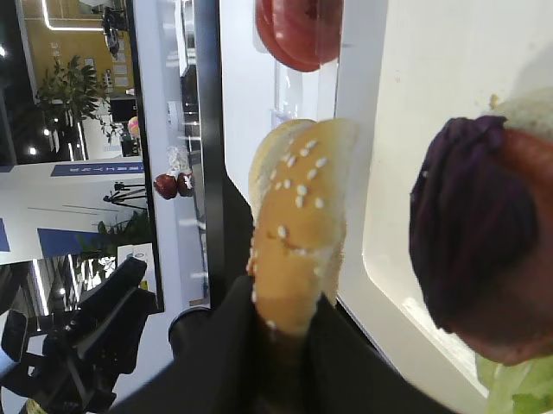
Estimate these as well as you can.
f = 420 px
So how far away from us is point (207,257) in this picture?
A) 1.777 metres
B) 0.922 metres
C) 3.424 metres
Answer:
B
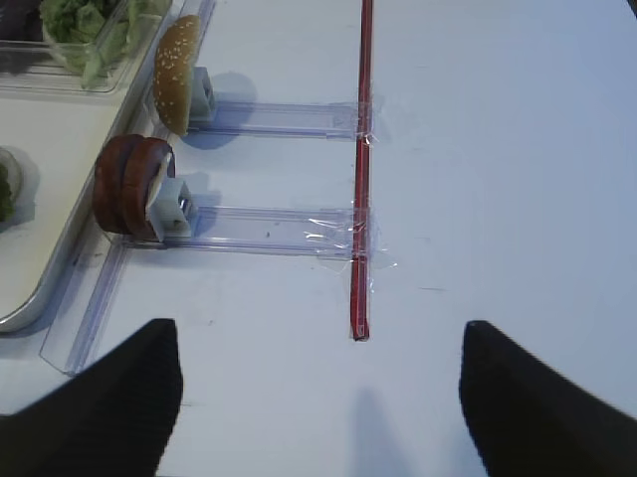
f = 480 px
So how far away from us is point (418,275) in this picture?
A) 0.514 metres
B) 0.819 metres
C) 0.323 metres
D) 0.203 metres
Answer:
C
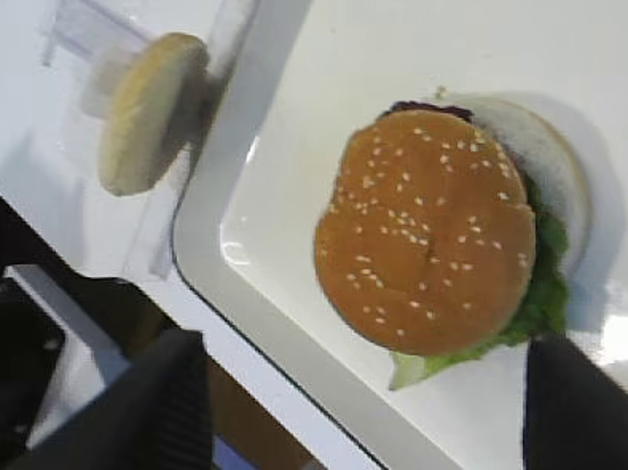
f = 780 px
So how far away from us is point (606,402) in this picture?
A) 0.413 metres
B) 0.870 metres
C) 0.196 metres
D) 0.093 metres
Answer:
D
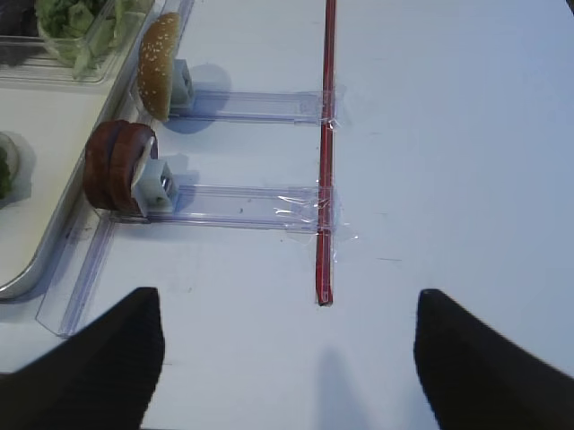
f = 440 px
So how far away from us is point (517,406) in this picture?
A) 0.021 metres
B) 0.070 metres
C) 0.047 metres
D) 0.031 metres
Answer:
B
